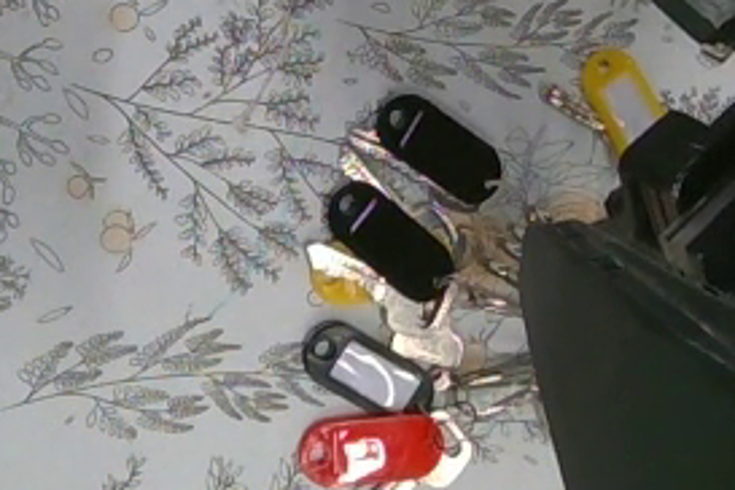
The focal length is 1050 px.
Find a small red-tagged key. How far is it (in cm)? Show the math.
Position in the image: (348, 450)
Endpoints: (299, 456), (439, 446)
Apparent size = sqrt((439 - 299)^2 + (456 - 446)^2) = 140 px
Real size: about 4.8 cm
Distance from the camera = focal length * real size / apparent size = 1050 * 4.8 / 140 = 36.0 cm
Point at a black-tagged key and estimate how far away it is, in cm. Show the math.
Position in the image: (442, 149)
Endpoints: (384, 109), (496, 187)
Apparent size = sqrt((496 - 384)^2 + (187 - 109)^2) = 136 px
Real size: about 4.8 cm
Distance from the camera = focal length * real size / apparent size = 1050 * 4.8 / 136 = 37.1 cm
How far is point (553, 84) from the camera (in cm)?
36.7
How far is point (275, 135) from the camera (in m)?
0.342
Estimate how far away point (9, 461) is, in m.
0.320
